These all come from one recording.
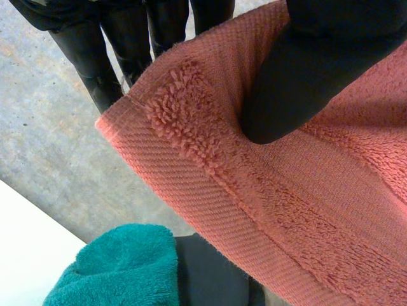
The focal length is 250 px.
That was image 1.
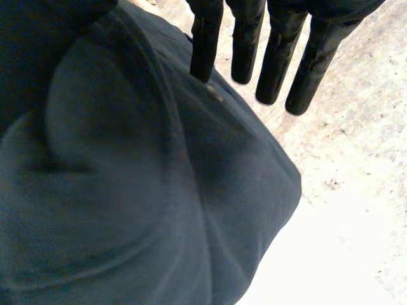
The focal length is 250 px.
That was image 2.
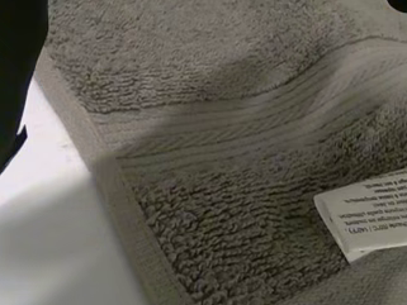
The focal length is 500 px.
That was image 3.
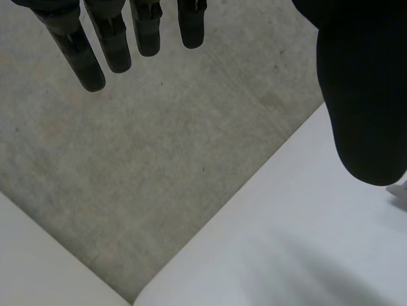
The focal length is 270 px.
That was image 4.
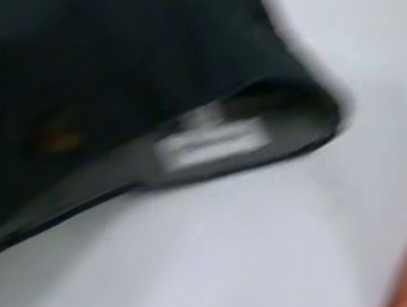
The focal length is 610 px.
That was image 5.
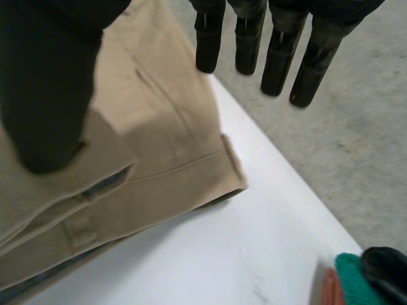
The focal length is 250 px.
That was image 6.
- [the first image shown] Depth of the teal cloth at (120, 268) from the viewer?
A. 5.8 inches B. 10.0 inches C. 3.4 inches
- B
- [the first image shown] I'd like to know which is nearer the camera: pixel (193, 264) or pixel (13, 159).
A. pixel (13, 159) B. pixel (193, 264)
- B
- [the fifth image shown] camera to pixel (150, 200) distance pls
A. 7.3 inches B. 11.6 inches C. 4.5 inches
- B
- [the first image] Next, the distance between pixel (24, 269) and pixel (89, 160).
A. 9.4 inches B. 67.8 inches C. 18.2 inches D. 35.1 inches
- A
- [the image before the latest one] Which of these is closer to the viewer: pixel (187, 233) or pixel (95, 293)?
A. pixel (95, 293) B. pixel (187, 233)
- A
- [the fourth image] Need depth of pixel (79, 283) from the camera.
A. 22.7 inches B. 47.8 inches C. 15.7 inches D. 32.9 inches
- A
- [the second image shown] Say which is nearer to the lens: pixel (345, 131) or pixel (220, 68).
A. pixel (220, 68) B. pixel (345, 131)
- B
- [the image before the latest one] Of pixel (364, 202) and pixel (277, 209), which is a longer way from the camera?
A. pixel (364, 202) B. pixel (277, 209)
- A
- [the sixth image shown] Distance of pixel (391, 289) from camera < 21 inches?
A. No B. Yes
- B
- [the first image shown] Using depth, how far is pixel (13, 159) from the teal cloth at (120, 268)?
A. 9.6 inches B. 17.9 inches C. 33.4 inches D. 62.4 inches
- B
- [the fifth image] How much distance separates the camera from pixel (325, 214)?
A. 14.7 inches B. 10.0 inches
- A
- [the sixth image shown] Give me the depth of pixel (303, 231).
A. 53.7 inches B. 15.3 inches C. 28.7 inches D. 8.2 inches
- B
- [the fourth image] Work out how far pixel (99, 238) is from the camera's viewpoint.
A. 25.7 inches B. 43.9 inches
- A
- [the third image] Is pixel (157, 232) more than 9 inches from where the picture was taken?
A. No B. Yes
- A
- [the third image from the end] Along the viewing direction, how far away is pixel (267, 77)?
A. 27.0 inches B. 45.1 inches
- A
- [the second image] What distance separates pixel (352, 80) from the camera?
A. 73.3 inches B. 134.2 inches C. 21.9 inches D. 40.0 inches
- C
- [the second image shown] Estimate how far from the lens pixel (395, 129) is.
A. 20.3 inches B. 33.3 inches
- A
